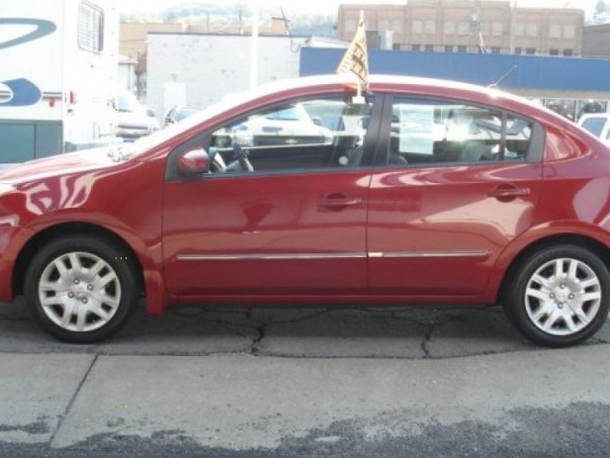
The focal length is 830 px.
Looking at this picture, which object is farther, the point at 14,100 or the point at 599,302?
the point at 14,100

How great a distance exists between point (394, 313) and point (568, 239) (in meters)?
1.47

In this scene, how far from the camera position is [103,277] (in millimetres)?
5143

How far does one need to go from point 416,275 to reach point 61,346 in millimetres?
2247

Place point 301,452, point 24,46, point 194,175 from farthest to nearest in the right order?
point 24,46
point 194,175
point 301,452

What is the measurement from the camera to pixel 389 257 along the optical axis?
16.8 ft

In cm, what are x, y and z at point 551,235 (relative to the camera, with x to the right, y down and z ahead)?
(153, 4, 516)

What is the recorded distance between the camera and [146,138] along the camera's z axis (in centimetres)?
571

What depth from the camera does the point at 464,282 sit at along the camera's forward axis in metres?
5.21

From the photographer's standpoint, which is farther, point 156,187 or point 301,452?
point 156,187

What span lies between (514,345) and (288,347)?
1463 mm

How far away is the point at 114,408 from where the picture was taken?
431 cm

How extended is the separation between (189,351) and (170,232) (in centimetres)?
75

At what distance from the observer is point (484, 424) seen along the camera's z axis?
4.20 metres

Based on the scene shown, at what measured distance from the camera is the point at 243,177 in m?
5.12

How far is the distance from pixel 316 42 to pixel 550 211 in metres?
40.3

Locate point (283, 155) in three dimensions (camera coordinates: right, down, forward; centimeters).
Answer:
(-14, -47, 532)

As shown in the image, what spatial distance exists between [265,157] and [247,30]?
6686 cm

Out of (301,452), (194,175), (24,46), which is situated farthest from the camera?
(24,46)

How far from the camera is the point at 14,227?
201 inches

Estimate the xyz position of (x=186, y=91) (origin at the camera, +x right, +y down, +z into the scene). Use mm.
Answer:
(-6319, -7322, 44237)

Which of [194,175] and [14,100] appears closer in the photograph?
[194,175]

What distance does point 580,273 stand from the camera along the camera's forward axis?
5.21m
